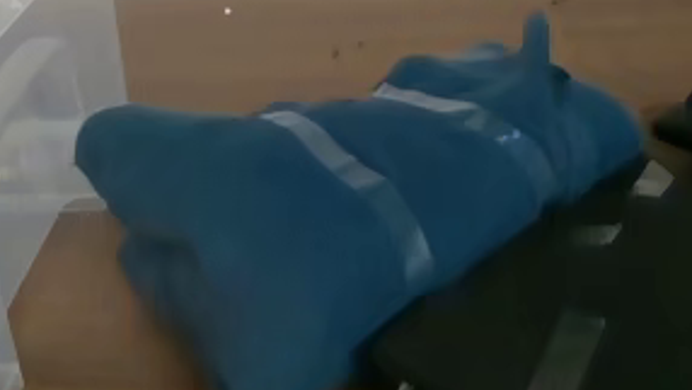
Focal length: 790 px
Query: Let me know the depth of the spot at (22,306). In mm, please. Leave out the unit.
Result: 341
Query: Camera distance of the spot at (182,265) in mm? Leave out the unit.
Result: 267
Query: Report the depth value at the spot at (485,30). In mm, please. Leave out the unit.
Result: 521
Query: Give me the depth of the spot at (47,255). In mm, please. Leave out the unit.
Result: 366
Query: What's the 3D distance the spot at (47,255) to the spot at (182,265) in mm? Leave out the unit.
Result: 130
Query: Give me the range from the camera to the spot at (540,141). In mm, please. Leave out the unit.
Result: 299
Query: What is the depth value of the spot at (342,25) in mm? Leave out the unit.
Result: 541
